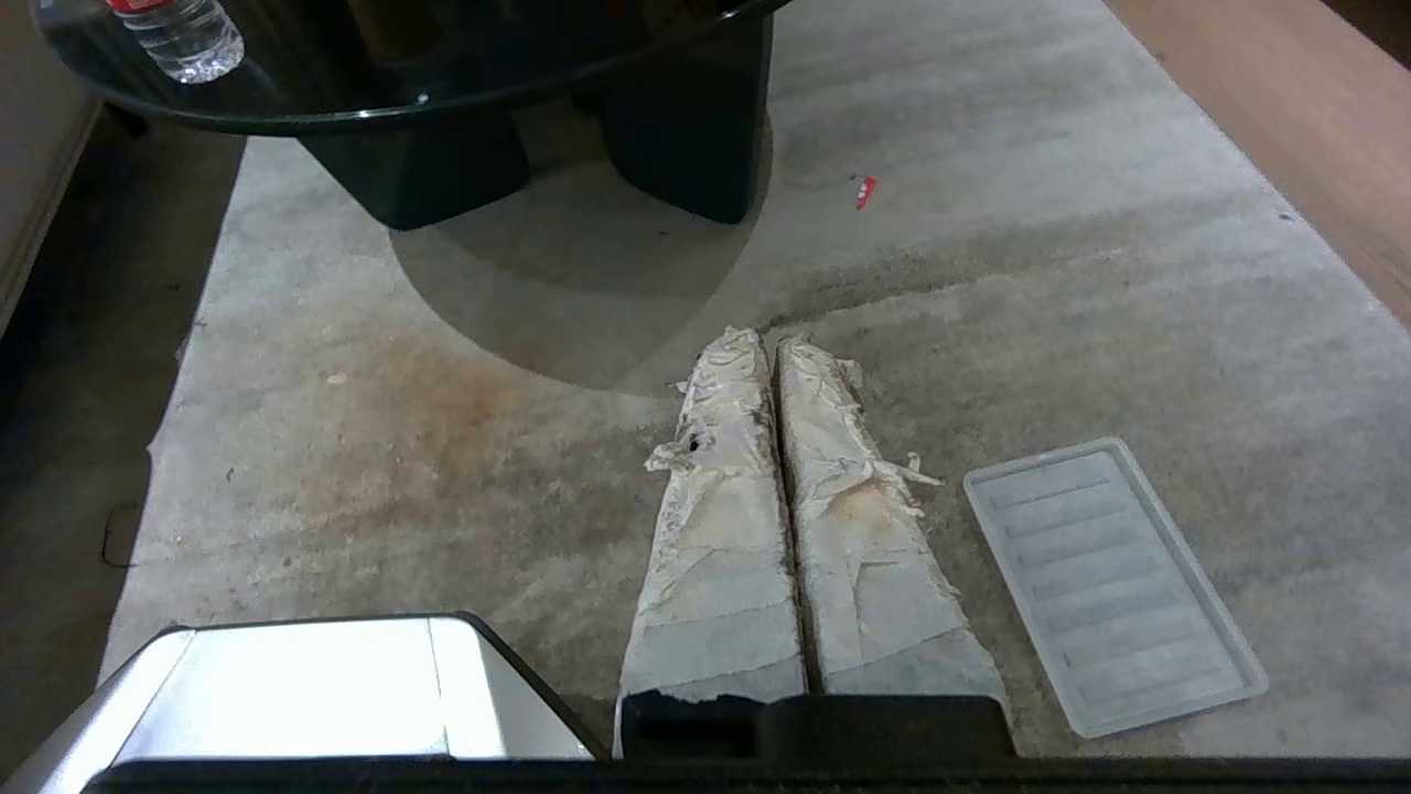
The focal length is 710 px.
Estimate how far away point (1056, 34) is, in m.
1.168
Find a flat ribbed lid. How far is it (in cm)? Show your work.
Position in the image: (1113, 586)
Edges: (1056, 451), (1175, 718)
Span in the image = sqrt((1175 - 1056)**2 + (718 - 451)**2) = 292 px
Physical span ~ 27.2 cm
Distance from the camera = focal length * physical span / span in the image = 710 * 27.2 / 292 = 66.1 cm
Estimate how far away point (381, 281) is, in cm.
103.1
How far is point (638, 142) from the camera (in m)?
0.967
